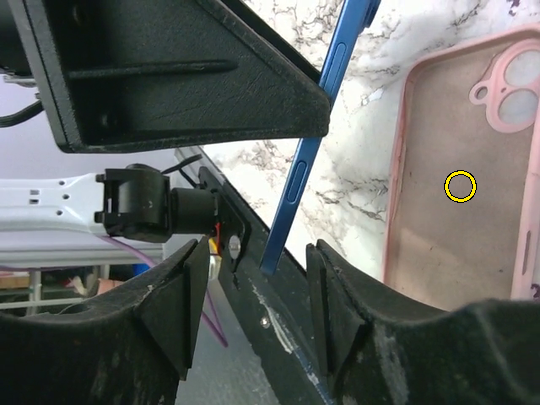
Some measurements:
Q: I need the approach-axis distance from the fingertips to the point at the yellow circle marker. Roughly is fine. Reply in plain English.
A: Depth-wise, along the approach, the point at the yellow circle marker lies in front of the fingers by 4 cm.
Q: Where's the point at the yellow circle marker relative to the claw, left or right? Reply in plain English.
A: Relative to the gripper, the point at the yellow circle marker is on the right.
